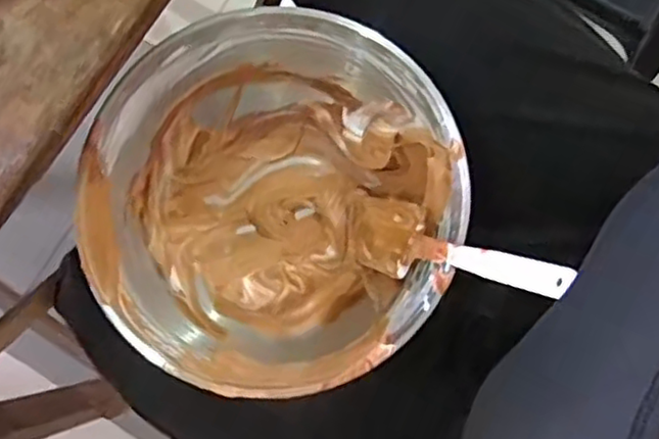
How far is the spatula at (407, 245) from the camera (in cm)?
41.1
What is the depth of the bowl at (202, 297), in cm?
47.6
